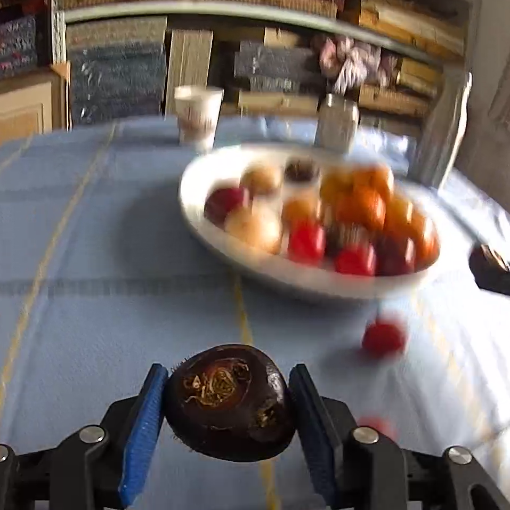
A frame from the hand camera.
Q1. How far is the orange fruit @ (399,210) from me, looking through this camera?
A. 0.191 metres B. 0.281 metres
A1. B. 0.281 metres

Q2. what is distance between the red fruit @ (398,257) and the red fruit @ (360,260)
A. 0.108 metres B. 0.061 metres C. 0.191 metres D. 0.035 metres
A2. D. 0.035 metres

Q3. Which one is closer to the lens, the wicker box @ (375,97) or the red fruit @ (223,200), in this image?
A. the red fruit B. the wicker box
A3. A. the red fruit

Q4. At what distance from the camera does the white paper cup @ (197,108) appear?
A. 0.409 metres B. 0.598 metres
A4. A. 0.409 metres

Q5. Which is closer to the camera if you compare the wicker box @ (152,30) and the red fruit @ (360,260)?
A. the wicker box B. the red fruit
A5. B. the red fruit

